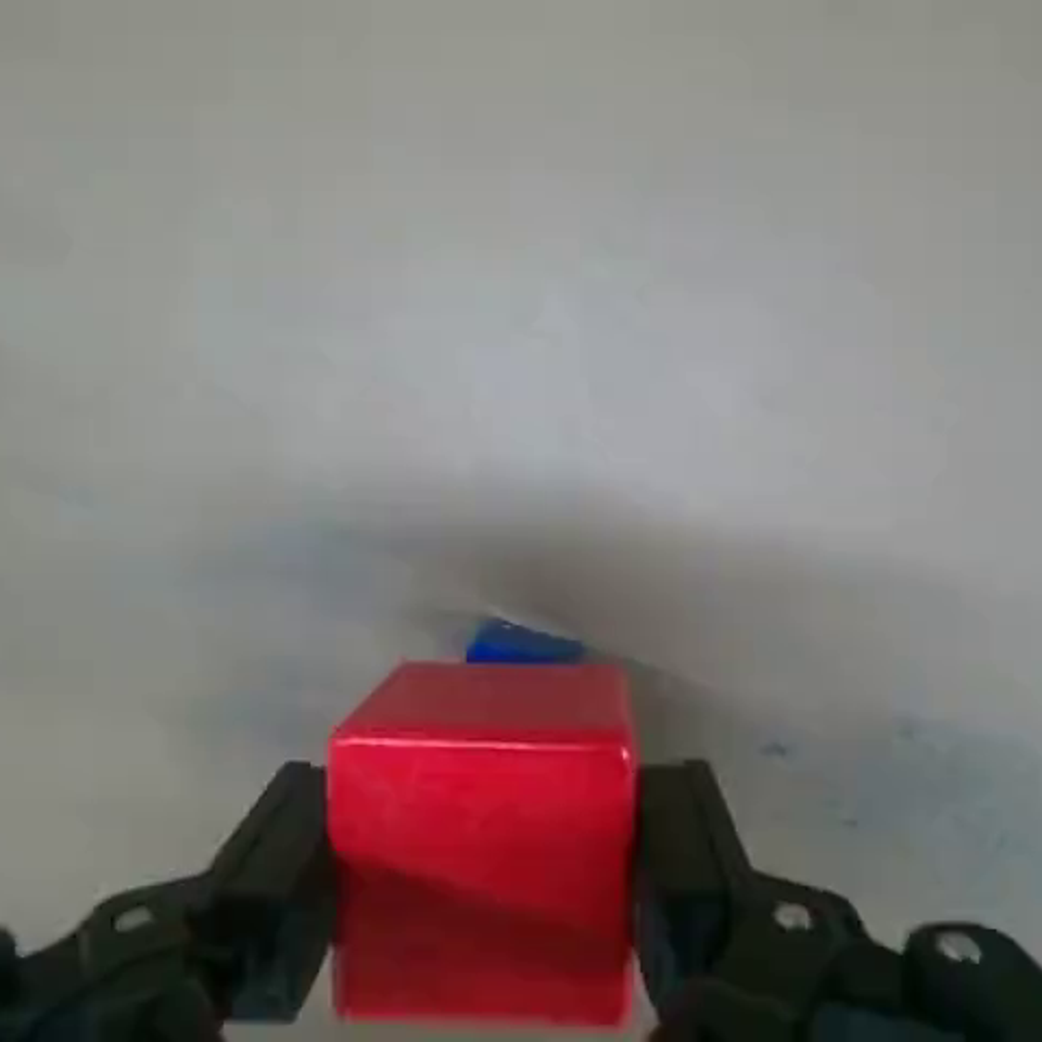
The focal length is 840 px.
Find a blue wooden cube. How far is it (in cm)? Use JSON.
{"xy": [519, 643], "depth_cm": 24.2}
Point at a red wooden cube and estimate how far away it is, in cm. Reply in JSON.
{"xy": [483, 839], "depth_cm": 12.3}
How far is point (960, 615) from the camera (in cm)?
25.1
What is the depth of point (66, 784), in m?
0.27
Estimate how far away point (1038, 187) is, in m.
0.24
